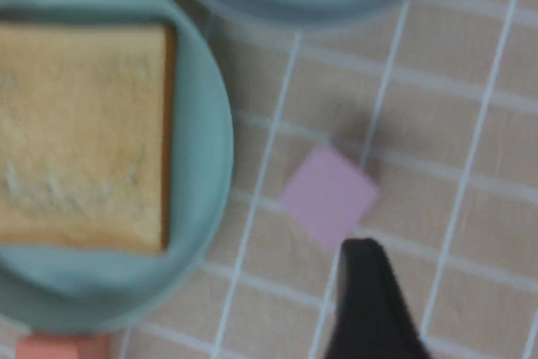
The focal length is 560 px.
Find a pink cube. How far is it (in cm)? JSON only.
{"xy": [329, 195], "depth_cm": 25.4}
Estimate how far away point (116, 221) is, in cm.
29.0
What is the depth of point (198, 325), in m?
0.299
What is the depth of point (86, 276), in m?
0.309
